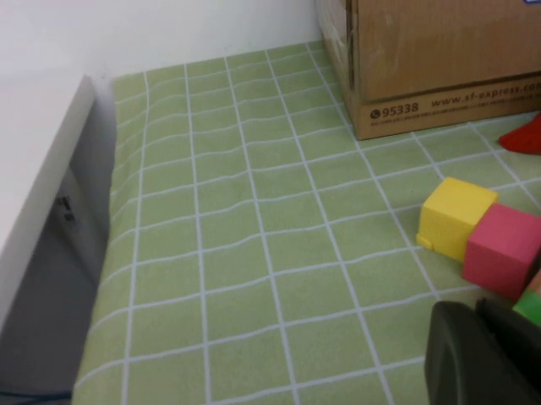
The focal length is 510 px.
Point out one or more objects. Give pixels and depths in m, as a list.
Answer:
- yellow block (457, 216): 0.320 m
- pink block (505, 248): 0.294 m

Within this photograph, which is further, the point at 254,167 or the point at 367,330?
the point at 254,167

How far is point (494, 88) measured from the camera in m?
0.424

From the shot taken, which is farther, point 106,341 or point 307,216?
point 307,216

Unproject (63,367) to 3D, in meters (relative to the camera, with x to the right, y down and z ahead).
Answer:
(-0.404, 0.314, 1.023)

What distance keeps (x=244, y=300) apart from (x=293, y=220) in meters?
0.081

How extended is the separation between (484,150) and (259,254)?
8.14 inches

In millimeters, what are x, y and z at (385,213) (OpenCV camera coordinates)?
(88, 2, 382)

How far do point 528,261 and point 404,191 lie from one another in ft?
0.413

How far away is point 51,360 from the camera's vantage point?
39.40 inches

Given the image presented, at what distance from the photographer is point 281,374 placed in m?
0.295

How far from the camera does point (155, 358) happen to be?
12.42 inches

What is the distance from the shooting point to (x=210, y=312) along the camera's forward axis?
13.21 inches

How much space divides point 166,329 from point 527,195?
27.3 cm

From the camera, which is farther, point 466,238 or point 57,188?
point 57,188

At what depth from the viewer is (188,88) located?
22.97 inches

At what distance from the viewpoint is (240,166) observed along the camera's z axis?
1.487 feet

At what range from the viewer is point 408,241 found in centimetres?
35.7
